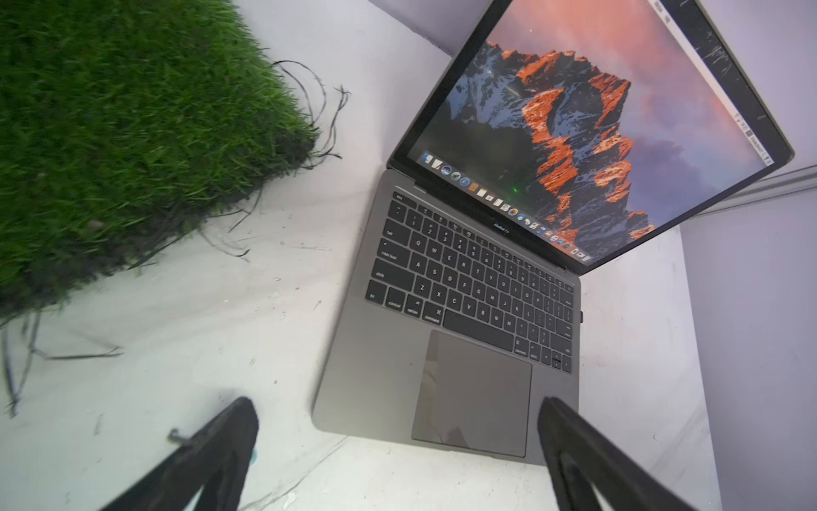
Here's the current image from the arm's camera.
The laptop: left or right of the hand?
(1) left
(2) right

2

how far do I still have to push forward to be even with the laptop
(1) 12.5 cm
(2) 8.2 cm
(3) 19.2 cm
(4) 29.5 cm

3

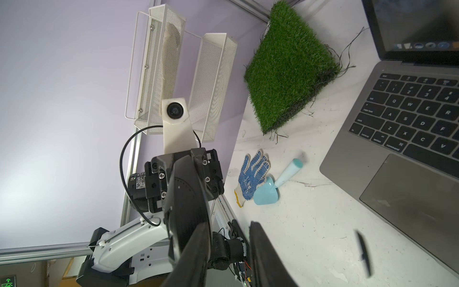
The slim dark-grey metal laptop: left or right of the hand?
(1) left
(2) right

2

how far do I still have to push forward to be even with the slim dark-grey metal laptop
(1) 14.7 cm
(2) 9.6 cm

1

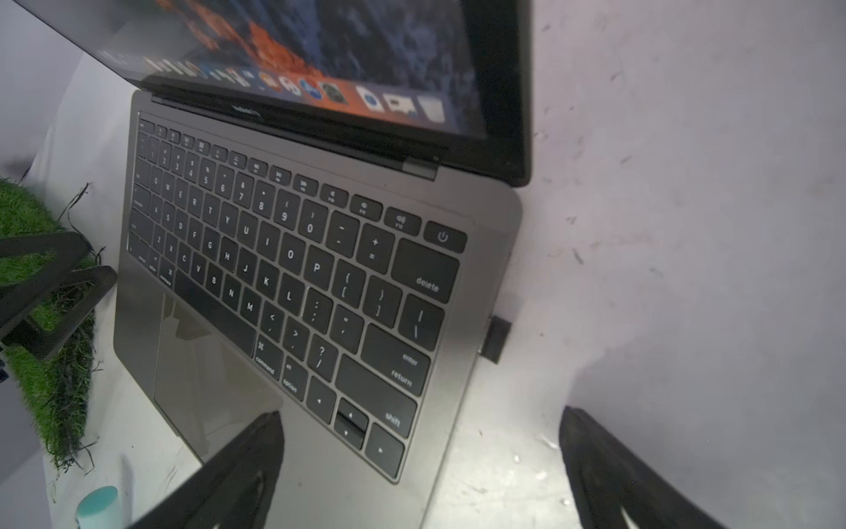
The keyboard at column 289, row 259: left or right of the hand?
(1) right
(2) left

2

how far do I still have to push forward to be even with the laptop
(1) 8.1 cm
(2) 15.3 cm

1

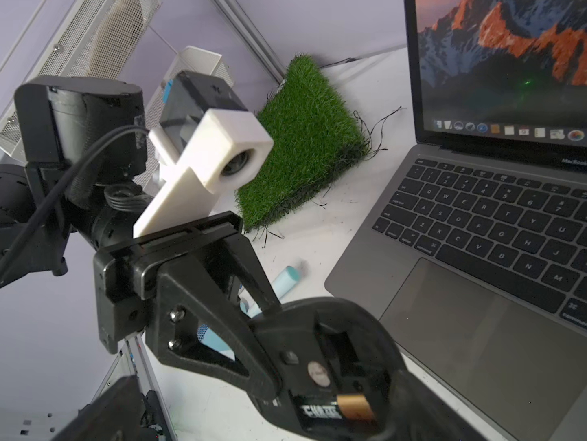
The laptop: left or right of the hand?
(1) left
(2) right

2

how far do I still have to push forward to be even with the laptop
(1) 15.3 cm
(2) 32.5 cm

1

